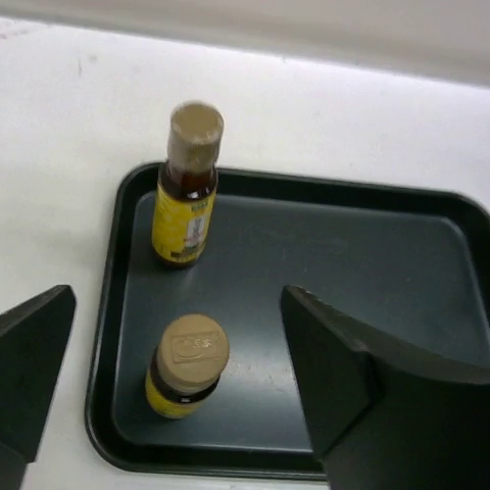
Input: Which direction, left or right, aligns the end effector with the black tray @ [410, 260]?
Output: Right.
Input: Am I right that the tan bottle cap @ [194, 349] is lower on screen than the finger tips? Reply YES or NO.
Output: YES.
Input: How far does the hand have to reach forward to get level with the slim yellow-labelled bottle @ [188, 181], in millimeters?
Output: 97 mm.
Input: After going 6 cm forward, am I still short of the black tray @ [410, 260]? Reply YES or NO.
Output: YES.
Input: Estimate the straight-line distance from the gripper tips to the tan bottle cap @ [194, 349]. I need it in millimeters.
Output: 25 mm.
